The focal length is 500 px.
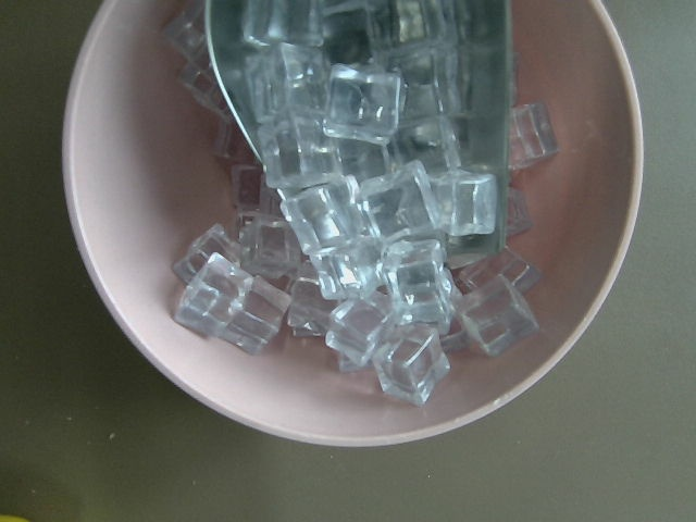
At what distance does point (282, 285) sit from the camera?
0.224m

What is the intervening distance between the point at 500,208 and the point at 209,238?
0.406ft

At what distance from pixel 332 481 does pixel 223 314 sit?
0.137 m

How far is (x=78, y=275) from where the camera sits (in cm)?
26.9

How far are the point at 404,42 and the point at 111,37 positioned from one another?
101 mm

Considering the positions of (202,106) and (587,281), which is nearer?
(587,281)

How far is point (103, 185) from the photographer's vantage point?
0.603ft

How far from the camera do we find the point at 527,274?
21.6 cm

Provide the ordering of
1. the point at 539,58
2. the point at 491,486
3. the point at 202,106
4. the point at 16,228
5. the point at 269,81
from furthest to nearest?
1. the point at 491,486
2. the point at 16,228
3. the point at 202,106
4. the point at 539,58
5. the point at 269,81

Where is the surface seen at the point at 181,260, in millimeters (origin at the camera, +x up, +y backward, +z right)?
(0, -222, -74)

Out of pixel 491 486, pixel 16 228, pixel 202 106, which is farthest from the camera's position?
pixel 491 486

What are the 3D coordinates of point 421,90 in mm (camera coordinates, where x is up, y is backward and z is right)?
(62, -184, 26)

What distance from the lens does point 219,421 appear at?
0.919 feet

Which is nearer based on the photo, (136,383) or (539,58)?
(539,58)

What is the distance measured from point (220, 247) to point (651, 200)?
235 millimetres

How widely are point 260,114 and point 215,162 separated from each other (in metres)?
0.074

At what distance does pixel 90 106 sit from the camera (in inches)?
6.81

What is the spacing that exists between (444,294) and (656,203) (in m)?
0.168

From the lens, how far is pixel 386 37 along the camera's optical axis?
18.3 centimetres

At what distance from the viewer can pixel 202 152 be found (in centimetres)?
24.1

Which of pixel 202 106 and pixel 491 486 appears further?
pixel 491 486

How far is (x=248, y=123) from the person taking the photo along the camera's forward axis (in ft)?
0.596

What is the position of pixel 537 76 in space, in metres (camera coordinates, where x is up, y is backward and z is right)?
(0.078, -0.214, 0.080)
